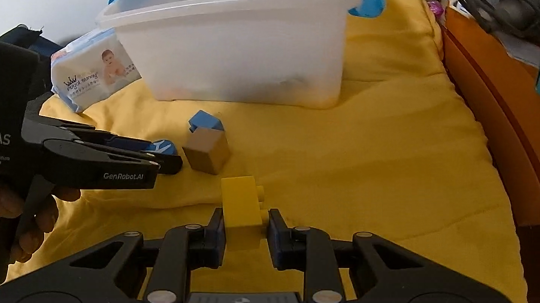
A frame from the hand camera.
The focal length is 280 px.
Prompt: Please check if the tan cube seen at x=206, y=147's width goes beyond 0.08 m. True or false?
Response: False

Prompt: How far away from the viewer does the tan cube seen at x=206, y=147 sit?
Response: 241 mm from the camera.

